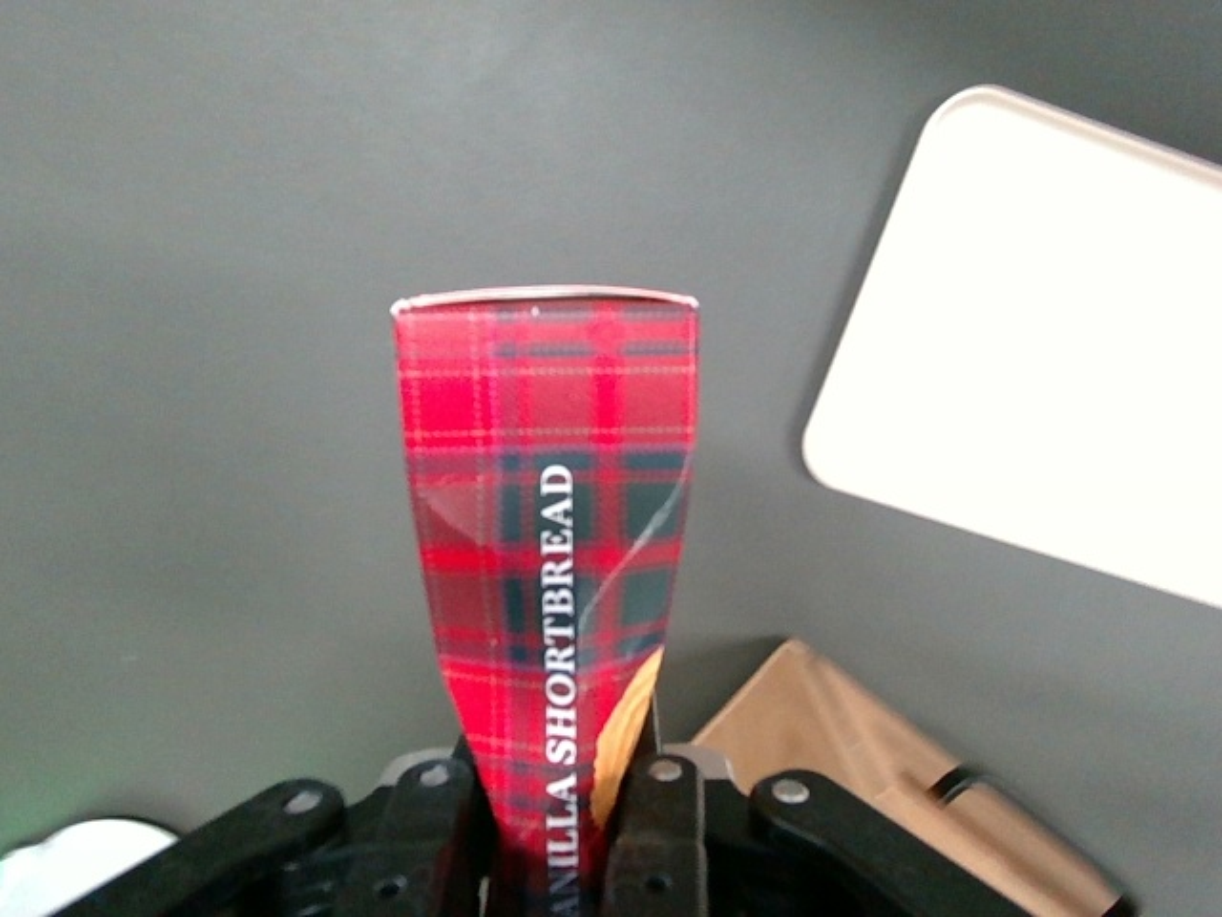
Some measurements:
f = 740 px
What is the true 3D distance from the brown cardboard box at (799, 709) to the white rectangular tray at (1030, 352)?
28.8 cm

